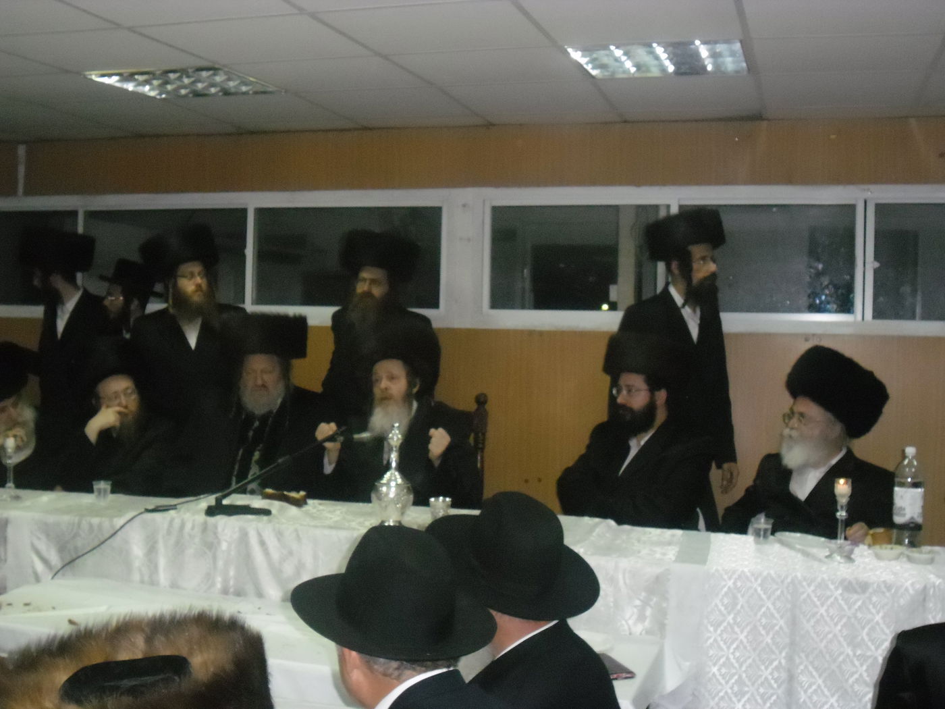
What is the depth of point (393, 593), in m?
1.959
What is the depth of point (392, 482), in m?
4.034
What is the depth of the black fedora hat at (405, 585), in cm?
202.5
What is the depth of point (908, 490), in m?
3.791
